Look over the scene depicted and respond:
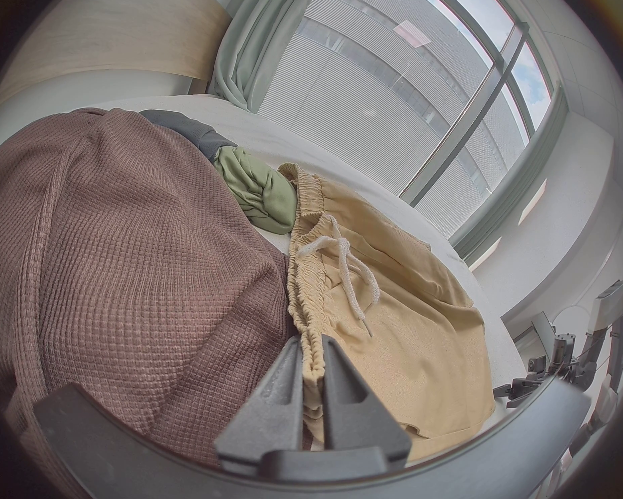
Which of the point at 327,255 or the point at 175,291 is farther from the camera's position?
the point at 327,255

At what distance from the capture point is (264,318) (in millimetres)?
89

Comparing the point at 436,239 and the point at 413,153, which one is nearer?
the point at 436,239

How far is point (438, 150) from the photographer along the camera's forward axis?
107.8 centimetres

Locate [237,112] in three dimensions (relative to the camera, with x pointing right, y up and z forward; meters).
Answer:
(-0.318, 0.588, 0.589)

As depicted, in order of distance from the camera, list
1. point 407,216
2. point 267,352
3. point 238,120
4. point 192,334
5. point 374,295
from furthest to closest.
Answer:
1. point 407,216
2. point 238,120
3. point 374,295
4. point 267,352
5. point 192,334

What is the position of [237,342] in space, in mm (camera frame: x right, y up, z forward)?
(-35, -45, 74)

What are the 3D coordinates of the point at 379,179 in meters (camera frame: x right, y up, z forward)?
(0.525, 0.541, 1.243)

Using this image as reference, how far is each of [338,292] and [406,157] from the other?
1.436 meters

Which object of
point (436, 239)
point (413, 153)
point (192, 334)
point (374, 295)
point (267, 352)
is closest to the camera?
point (192, 334)

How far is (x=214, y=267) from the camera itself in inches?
3.29

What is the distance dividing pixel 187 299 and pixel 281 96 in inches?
48.70

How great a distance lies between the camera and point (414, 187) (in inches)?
49.35

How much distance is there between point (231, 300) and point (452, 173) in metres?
1.696

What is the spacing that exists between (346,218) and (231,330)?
0.173 metres

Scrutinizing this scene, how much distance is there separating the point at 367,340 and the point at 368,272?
0.203 ft

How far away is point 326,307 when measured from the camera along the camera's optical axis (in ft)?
0.397

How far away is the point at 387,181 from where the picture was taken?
4.156 feet

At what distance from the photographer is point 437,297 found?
0.225 meters

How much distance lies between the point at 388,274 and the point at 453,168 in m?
1.518

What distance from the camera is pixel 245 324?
0.263 feet

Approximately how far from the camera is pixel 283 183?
7.47 inches
